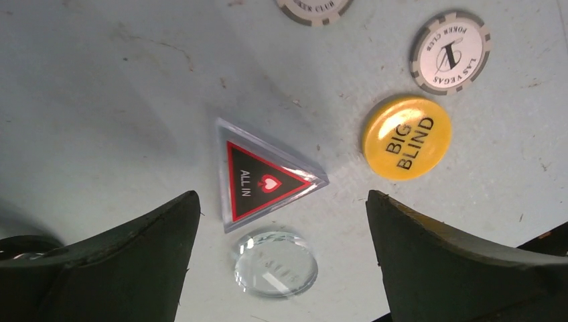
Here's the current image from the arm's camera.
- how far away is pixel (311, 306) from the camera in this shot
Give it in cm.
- 22.7 cm
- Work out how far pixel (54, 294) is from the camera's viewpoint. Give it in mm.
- 57 mm
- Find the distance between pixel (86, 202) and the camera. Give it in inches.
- 6.9 in
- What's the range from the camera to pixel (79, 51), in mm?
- 137 mm
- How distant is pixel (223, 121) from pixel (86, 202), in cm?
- 10.1 cm
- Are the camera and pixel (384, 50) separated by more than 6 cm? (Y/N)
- Y
